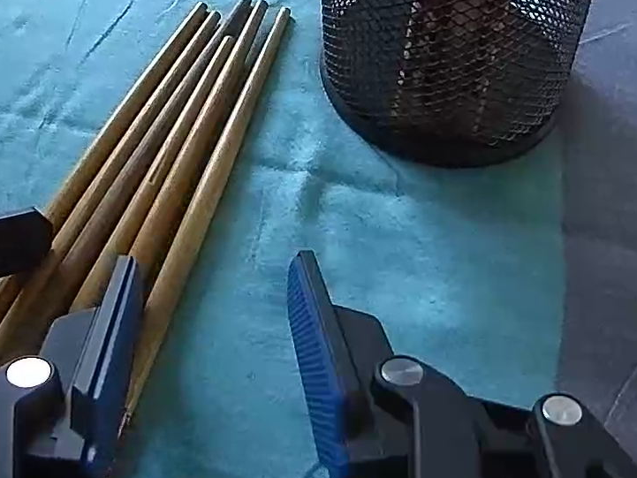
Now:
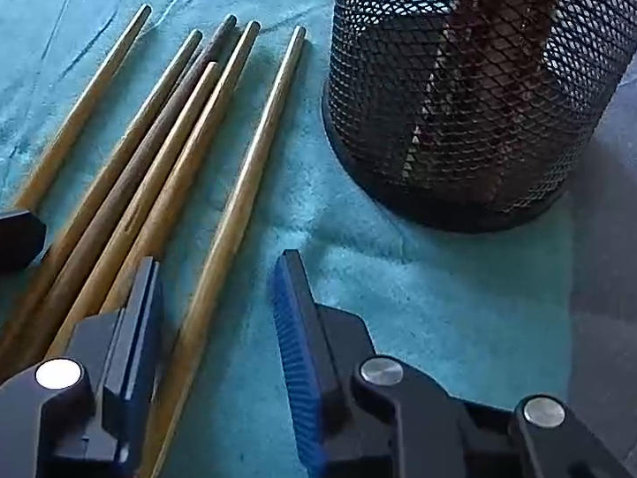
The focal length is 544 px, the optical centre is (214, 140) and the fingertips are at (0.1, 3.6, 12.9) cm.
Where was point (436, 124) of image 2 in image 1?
[417, 66]
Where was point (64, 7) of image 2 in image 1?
[86, 0]
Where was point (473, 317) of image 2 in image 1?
[466, 241]
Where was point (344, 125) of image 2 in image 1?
[337, 77]
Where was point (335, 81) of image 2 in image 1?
[327, 38]
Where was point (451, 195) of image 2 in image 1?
[437, 129]
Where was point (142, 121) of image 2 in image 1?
[161, 90]
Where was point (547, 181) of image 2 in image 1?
[531, 114]
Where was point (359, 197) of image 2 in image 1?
[355, 141]
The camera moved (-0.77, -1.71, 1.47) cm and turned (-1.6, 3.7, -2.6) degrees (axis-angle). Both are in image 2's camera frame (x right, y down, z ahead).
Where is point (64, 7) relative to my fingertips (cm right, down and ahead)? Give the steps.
In image 1: (86, 0)
Lens distortion: small
With the camera's turn undone = (86, 0) rotated by (1.6, -3.7, 2.6) degrees = (54, -26)
Shift in y = -26 - 7 = -33 px
Pixels from centre = -26 - 140 = -166 px
Depth = (focal length · move down - pixels from centre · move ahead) / shift = (544 · (-1.71) - (-166) · 1.47) / (-33) = (-930.24 - (-244.02)) / (-33) = -686.22 / (-33) = 20.8 cm
Right of the camera ≈ -6.0 cm
Down from the camera ≈ -5.3 cm
From the fingertips = (right, down, depth) - fingertips = (-6.0, -5.3, 20.8) - (0.1, 3.6, 12.9) = (-6.1, -8.9, 7.9) cm
Would the fingertips close on that exact spot? no
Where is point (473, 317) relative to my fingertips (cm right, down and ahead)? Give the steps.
In image 1: (466, 241)
Lens distortion: too large to triangulate
Estimated depth ≈ 11.4 cm
Right of the camera ≈ 6.2 cm
Down from the camera ≈ 4.2 cm
From the fingertips = (right, down, depth) - fingertips = (6.2, 4.2, 11.4) - (0.1, 3.6, 12.9) = (6.1, 0.6, -1.5) cm
Would the fingertips close on that exact spot? no
